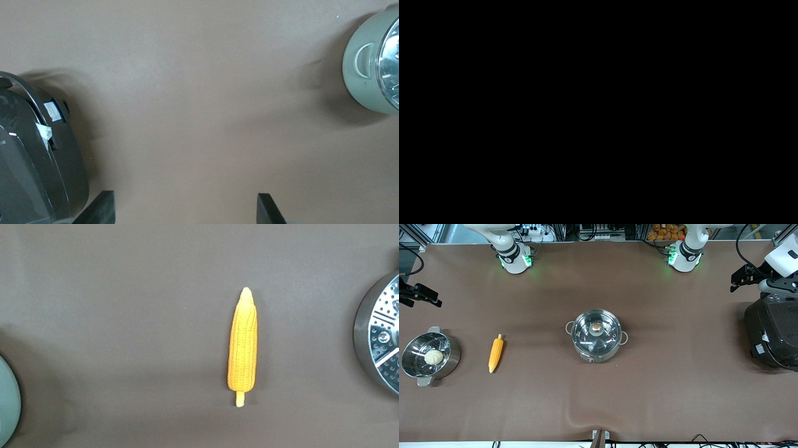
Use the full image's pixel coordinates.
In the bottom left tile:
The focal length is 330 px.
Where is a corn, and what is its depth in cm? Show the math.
Pixel: (244, 347)
Edge pixels: (239, 406), (247, 287)
Size in the image = √((247 - 239)² + (406 - 287)²) = 119 px
Physical size ≈ 20.8 cm
Depth = focal length × physical size / size in the image = 330 × 20.8 / 119 = 57.7 cm
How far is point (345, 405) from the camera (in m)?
0.61
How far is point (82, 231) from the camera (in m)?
0.58
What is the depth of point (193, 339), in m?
0.60
